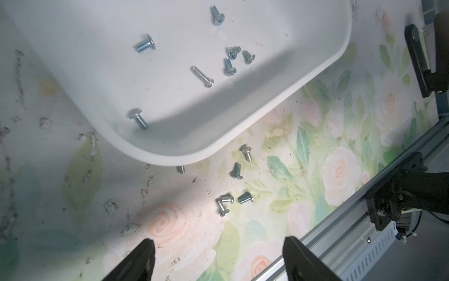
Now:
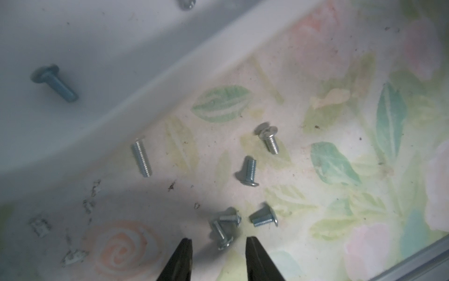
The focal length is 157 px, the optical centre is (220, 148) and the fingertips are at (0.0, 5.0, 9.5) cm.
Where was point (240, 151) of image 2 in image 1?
[232, 160]
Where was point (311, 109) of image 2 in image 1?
[266, 138]
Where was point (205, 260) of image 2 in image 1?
[212, 227]
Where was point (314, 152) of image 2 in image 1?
[268, 161]
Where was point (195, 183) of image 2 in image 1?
[207, 178]
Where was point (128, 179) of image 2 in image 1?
[169, 175]
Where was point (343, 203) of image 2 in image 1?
[285, 190]
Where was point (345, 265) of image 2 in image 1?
[289, 228]
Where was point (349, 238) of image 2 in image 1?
[290, 211]
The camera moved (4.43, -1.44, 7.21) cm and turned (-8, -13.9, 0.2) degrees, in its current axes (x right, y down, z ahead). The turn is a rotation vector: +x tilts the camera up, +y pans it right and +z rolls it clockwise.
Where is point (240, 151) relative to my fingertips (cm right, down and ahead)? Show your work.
Match in image 1: (232, 160)
Lens distortion: small
Corrected for the turn = (232, 160) rotated by (8, 13.9, -0.2) degrees = (272, 138)
Parallax in x = 272 − 240 = 32 px
Pixels from centre = 272 − 220 = 52 px
Depth = (focal length × move right − pixels from centre × move ahead) / parallax = (157 × 4.43 − 52 × 7.21) / 32 = (695.51 − 374.92) / 32 = 320.59 / 32 = 10.0 cm
Right of the camera = (x − centre x) × depth / focal length = (240 − 220) × 10.0 / 157 = 1.3 cm
Down from the camera = (y − centre y) × depth / focal length = (151 − 148) × 10.0 / 157 = 0.2 cm
Offset = (right, down, depth) − fingertips = (1.3, 0.2, 10.0) − (0.0, 5.0, 9.5) = (1.3, -4.8, 0.5) cm
If I closed now, would that point be between the fingertips? no
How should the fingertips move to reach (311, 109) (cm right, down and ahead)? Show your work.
Match in image 1: (266, 138)
Lens distortion: small
Corrected for the turn = (266, 138) rotated by (8, 13.9, -0.2) degrees = (313, 113)
Parallax in y = 113 − 109 = 4 px, too small to triangulate
Depth ≈ 10.6 cm
Right of the camera ≈ 6.2 cm
Down from the camera ≈ -2.4 cm
Offset = (right, down, depth) − fingertips = (6.2, -2.4, 10.6) − (0.0, 5.0, 9.5) = (6.2, -7.4, 1.1) cm
If I closed now, would that point be between the fingertips? no
